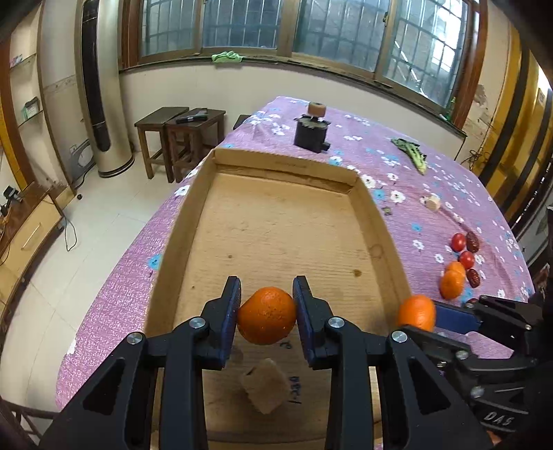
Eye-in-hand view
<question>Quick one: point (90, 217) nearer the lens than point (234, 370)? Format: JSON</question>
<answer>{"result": false}</answer>
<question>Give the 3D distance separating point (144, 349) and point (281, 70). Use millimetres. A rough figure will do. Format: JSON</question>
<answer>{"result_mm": 1427}</answer>
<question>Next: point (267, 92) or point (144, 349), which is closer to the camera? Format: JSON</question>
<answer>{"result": "point (144, 349)"}</answer>
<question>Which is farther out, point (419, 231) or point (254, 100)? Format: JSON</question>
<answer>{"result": "point (254, 100)"}</answer>
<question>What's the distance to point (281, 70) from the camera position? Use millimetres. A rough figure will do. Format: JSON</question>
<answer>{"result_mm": 1055}</answer>
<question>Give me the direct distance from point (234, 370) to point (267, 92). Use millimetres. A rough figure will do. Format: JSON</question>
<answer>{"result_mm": 1434}</answer>
